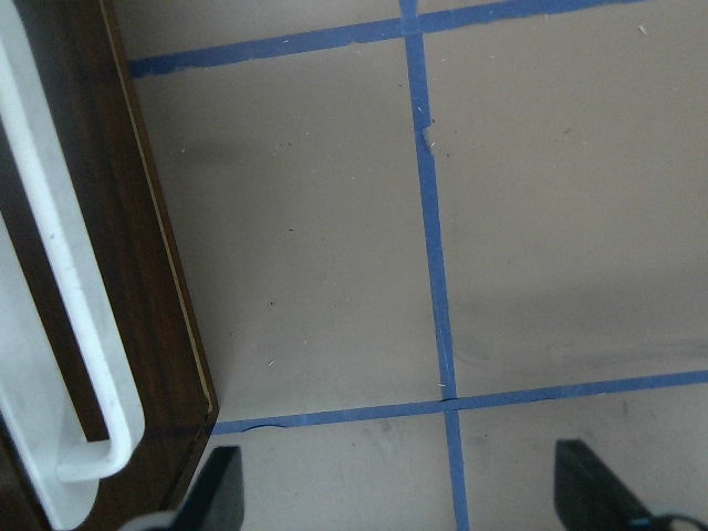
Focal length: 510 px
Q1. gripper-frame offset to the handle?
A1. 10 centimetres to the left, 10 centimetres up, 1 centimetre back

